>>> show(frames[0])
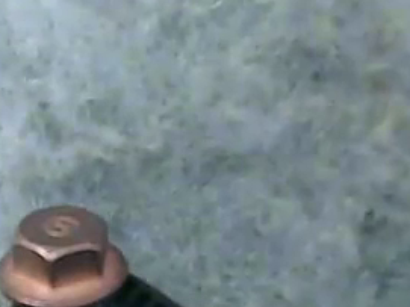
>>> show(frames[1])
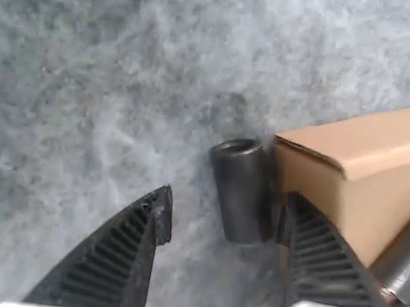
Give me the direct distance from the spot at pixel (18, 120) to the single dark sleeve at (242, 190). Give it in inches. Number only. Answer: 3.0
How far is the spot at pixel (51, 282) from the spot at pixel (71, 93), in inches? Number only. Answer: 2.4
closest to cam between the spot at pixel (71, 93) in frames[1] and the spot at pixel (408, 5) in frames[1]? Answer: spot at pixel (71, 93) in frames[1]
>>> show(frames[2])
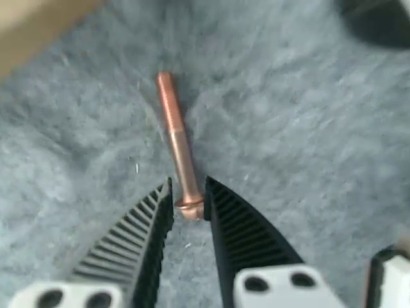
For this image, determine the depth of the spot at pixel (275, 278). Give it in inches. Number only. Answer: 3.0
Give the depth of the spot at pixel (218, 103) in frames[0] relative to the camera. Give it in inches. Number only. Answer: 5.0
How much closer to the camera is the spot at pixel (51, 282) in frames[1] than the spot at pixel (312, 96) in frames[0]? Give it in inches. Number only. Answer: 1.8
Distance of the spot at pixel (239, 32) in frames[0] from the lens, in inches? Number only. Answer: 5.0
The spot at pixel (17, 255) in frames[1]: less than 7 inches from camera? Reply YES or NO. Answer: YES
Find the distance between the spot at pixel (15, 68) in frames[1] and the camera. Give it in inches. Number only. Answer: 4.4
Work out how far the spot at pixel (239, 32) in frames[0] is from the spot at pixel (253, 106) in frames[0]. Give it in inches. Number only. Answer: 0.5
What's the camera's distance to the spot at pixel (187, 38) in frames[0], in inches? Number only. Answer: 4.9
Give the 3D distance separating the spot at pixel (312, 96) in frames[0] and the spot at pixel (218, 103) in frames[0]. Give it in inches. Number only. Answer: 0.7
